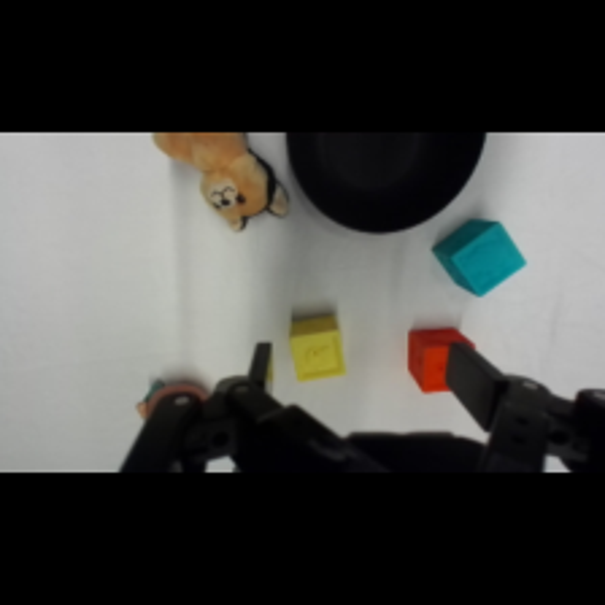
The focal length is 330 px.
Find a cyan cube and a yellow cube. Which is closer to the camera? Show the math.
Cyan cube: pixel (479, 255), depth ≈ 33.0 cm
Yellow cube: pixel (317, 344), depth ≈ 36.5 cm
Compare the depths: 33.0 < 36.5
Closer to the camera: cyan cube
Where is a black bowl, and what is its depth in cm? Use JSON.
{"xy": [363, 182], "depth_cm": 35.7}
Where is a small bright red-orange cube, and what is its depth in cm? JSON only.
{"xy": [430, 349], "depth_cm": 36.3}
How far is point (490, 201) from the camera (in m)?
0.364
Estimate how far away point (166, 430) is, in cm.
8.8
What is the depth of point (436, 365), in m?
0.368
